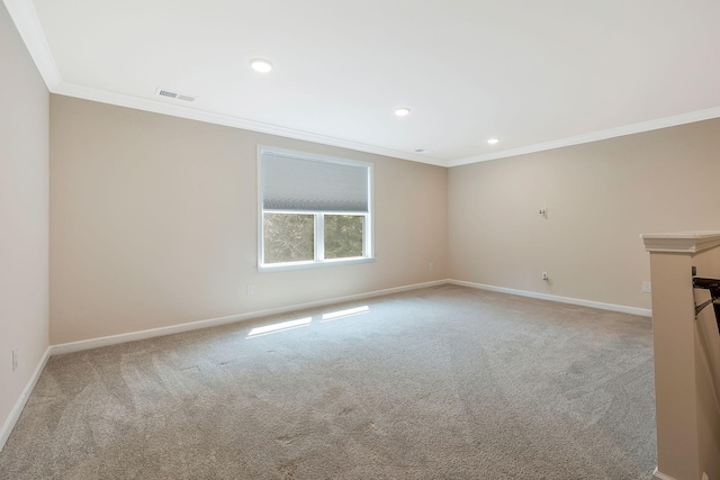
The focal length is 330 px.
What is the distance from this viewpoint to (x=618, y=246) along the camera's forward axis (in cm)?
442

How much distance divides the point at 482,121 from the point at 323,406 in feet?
11.8

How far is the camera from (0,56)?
1.80 m

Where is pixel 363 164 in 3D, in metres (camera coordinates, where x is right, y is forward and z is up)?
(0.06, 5.32, 1.22)

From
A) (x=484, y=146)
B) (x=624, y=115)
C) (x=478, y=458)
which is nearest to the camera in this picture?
(x=478, y=458)

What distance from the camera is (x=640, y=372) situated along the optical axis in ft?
8.53

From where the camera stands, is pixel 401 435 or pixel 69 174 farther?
pixel 69 174

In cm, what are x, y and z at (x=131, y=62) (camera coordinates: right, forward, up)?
(-181, 260, 140)

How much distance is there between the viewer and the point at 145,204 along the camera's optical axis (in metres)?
3.43

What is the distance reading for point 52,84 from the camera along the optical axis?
286cm

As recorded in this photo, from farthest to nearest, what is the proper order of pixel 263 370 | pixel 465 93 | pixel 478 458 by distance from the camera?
pixel 465 93, pixel 263 370, pixel 478 458

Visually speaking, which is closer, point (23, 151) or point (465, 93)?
point (23, 151)

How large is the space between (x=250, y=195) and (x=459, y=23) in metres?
2.97

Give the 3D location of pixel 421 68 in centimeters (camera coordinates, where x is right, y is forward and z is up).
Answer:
(50, 267, 140)

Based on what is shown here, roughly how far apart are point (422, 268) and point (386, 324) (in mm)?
2468

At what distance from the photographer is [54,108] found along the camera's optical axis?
2.97m

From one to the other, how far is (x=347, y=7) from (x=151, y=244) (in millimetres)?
2969

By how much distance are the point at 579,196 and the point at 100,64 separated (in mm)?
5731

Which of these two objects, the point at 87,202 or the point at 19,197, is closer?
the point at 19,197

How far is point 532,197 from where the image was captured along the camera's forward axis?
530 cm

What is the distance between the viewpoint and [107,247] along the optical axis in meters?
3.23

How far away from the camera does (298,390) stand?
236 centimetres

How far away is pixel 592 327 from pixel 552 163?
2549mm
